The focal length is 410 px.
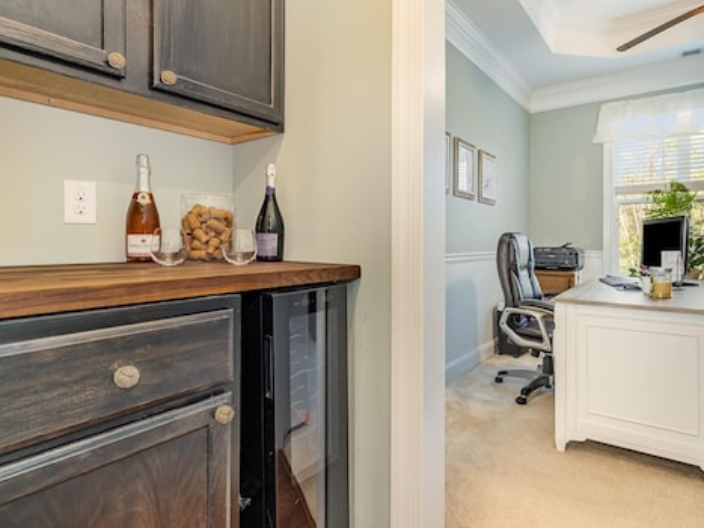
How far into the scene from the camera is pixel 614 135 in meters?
3.97

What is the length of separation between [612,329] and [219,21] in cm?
201

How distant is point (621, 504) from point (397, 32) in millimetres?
1919

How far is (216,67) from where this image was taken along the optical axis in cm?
116

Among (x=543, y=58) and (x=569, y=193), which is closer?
(x=543, y=58)

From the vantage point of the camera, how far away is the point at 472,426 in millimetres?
2335

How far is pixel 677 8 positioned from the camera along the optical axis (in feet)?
10.1

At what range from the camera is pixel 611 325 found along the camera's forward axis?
1865 millimetres

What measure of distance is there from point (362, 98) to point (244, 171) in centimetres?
55

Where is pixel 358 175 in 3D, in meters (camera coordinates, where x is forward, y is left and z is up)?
(1.17, -0.02, 0.26)

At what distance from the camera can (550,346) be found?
96.8 inches

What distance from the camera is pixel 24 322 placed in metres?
0.66

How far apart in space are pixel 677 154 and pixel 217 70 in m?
4.45

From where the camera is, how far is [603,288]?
2.34 m

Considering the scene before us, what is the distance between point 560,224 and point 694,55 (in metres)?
1.93

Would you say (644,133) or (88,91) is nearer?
(88,91)

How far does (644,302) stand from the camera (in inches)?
72.5

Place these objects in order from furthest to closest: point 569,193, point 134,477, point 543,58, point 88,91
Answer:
point 569,193 → point 543,58 → point 88,91 → point 134,477

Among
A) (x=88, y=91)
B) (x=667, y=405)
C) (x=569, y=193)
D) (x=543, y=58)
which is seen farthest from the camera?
(x=569, y=193)

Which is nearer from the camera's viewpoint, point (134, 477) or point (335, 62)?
point (134, 477)

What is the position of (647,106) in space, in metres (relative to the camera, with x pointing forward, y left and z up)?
(3.79, -2.94, 1.56)

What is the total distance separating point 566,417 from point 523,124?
347cm

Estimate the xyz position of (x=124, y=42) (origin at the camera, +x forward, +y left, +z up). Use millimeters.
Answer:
(996, 531, 523)
